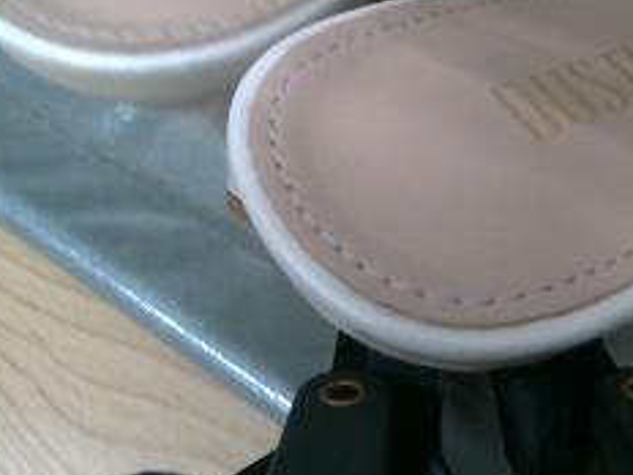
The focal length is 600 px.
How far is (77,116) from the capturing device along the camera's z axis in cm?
16.7

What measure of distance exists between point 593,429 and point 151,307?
9.7 cm

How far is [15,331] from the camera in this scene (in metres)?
0.146

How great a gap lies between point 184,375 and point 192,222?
0.036m

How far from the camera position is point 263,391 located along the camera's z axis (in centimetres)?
12.2

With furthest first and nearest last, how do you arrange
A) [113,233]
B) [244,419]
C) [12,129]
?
[12,129] > [113,233] > [244,419]

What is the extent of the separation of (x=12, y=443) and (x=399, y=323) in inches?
4.15

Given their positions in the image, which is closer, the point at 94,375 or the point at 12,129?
the point at 94,375

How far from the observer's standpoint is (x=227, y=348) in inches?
5.02

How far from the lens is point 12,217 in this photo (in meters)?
0.154

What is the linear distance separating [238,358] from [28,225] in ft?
0.210

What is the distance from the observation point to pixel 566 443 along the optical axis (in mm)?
69

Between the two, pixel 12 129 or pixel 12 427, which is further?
pixel 12 129

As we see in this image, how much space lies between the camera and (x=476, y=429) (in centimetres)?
8.9

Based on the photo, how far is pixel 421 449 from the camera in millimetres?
71

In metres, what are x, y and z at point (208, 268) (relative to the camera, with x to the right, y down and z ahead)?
(-0.024, 0.007, 0.139)

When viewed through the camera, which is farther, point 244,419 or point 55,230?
point 55,230

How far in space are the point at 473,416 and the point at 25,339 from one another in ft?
0.342

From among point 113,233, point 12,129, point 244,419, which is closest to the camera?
point 244,419

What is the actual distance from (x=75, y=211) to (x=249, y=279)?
0.156 ft

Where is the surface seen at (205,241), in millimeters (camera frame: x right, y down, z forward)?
(-25, 1, 142)

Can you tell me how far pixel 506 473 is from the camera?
9.3 centimetres

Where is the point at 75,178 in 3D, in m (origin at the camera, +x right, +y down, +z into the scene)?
(-0.058, -0.014, 0.157)
